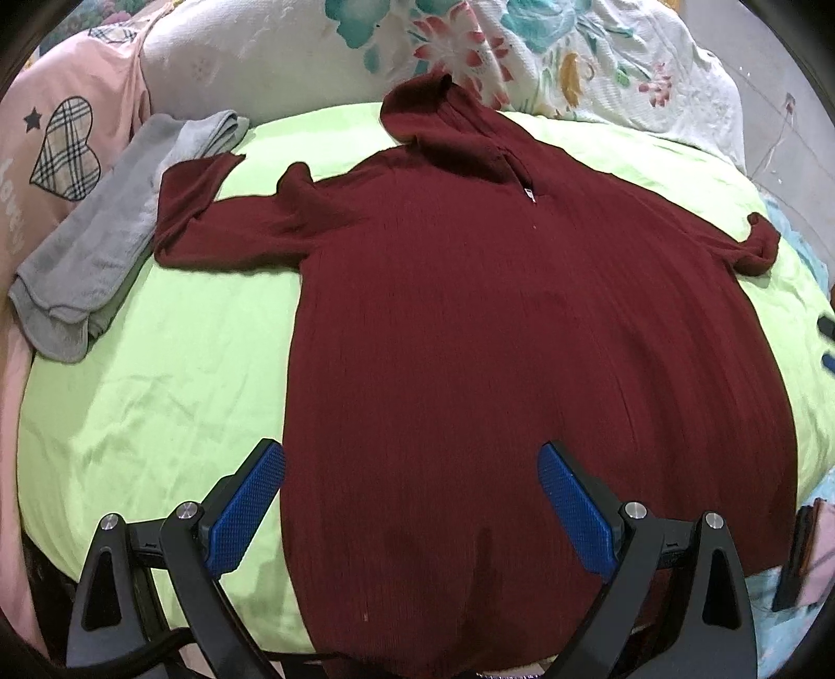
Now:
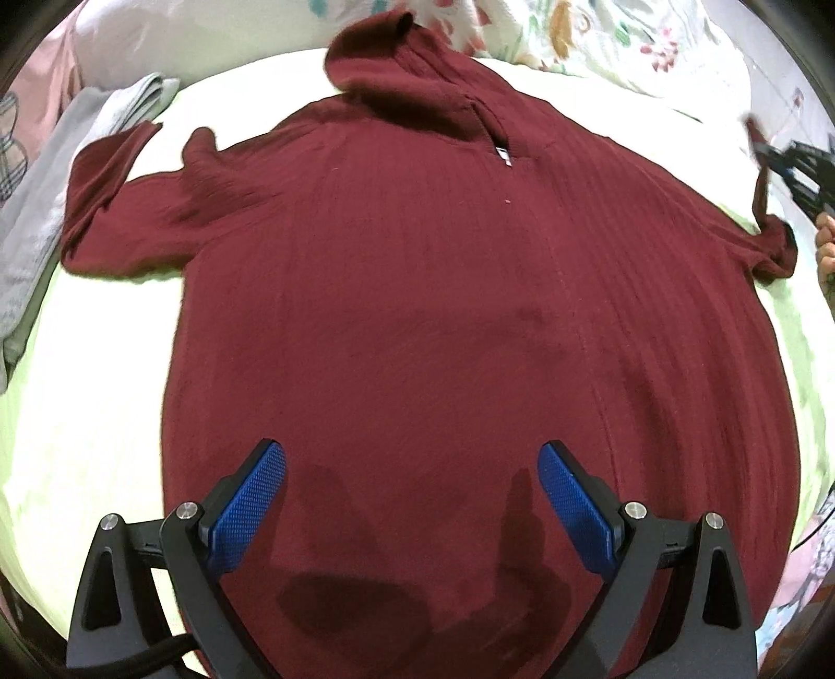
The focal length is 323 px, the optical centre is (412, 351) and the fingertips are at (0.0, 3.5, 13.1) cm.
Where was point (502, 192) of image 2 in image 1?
[531, 222]
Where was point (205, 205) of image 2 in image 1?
[309, 221]
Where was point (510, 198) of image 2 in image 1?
[536, 225]
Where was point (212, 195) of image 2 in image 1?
[314, 215]
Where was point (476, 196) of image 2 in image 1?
[512, 225]
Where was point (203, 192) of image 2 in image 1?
[305, 212]
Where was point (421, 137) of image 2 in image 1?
[468, 181]
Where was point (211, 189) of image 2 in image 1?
[312, 210]
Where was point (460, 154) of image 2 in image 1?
[497, 194]
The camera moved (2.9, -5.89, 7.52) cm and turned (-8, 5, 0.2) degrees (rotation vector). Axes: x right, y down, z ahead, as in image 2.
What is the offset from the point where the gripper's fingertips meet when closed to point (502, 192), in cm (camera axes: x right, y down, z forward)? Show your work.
Match in image 1: (531, 222)
Lens distortion: too large to triangulate
Depth by eye ~ 22.9 cm
Right of the camera ~ 7.2 cm
Down from the camera ~ -12.7 cm
Offset = (right, down, depth) - fingertips = (7.2, -12.7, 22.9) - (0.0, 3.5, 13.1) = (7.2, -16.2, 9.8) cm
Would the fingertips close on that exact spot? no
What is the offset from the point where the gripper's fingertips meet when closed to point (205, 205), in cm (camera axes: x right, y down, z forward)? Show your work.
Match in image 1: (309, 221)
Lens distortion: too large to triangulate
Depth by eye ~ 19.6 cm
Right of the camera ~ -16.3 cm
Down from the camera ~ -11.6 cm
Offset = (right, down, depth) - fingertips = (-16.3, -11.6, 19.6) - (0.0, 3.5, 13.1) = (-16.3, -15.1, 6.5) cm
Would the fingertips close on that exact spot? no
